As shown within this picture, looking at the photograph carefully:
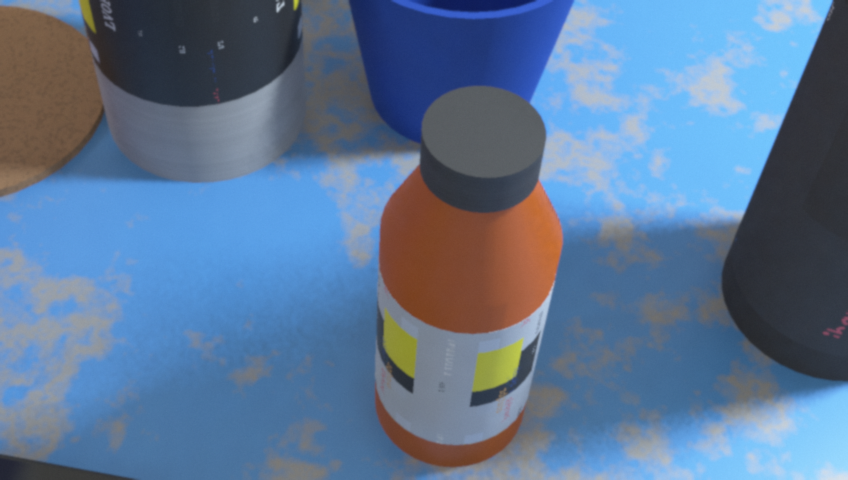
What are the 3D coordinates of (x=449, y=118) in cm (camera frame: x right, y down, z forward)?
(0.6, -2.9, 28.4)

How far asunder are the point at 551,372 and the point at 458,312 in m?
0.100

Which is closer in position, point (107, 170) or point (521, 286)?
point (521, 286)

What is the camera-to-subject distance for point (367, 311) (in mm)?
402

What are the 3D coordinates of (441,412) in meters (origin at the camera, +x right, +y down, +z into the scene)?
(0.005, 0.050, 0.341)

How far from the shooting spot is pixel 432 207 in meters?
0.290

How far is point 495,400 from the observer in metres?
0.340

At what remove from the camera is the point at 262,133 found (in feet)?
1.398

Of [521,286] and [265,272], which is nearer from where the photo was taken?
[521,286]

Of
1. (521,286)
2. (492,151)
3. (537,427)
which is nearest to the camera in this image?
(492,151)

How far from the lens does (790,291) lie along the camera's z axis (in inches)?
14.65

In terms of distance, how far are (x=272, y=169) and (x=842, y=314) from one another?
207mm

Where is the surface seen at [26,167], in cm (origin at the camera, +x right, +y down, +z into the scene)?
(-14.5, -2.6, 42.9)

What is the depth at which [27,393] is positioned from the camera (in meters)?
0.377

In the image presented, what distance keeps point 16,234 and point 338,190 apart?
0.378ft

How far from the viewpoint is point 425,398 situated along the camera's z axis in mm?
338

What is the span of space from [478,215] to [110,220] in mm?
185

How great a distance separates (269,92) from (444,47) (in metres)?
0.065

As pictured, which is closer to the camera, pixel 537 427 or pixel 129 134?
pixel 537 427

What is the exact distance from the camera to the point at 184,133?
1.354 ft

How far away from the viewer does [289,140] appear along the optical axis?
1.457ft

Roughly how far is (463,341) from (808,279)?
121 millimetres

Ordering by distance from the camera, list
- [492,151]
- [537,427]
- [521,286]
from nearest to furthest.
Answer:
1. [492,151]
2. [521,286]
3. [537,427]
